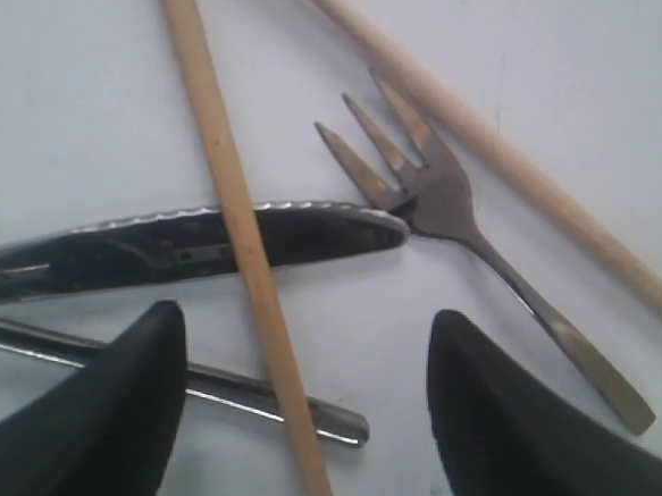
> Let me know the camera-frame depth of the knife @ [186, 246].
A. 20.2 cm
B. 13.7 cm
B
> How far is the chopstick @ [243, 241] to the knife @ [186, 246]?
1.4 cm
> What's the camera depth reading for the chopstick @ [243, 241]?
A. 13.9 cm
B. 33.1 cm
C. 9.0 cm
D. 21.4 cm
A
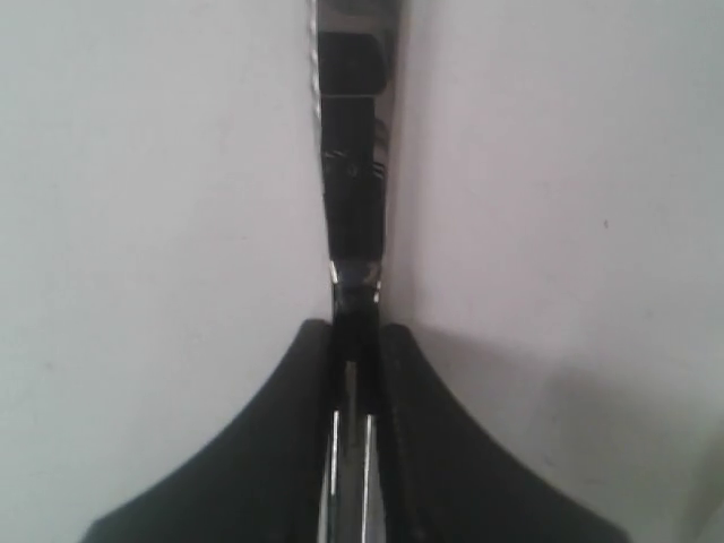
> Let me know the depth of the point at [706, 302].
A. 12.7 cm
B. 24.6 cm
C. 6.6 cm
A
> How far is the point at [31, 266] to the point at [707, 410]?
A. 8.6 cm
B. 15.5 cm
B
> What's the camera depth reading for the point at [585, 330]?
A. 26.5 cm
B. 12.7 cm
B
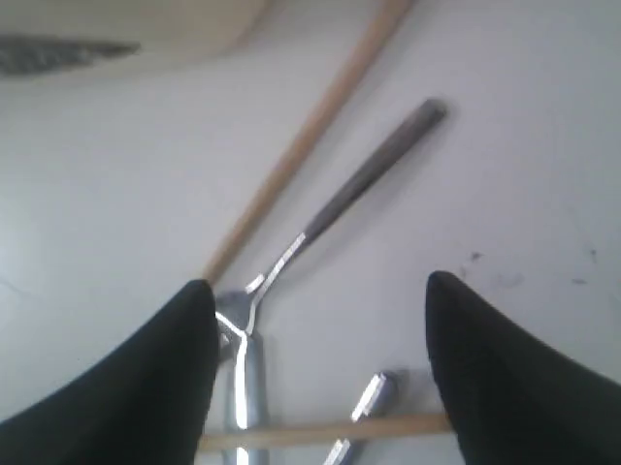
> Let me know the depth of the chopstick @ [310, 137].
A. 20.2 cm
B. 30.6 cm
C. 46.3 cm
A
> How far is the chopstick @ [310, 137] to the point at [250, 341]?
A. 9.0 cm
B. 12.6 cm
A
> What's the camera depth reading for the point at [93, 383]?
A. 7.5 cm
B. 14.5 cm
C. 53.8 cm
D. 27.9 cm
A
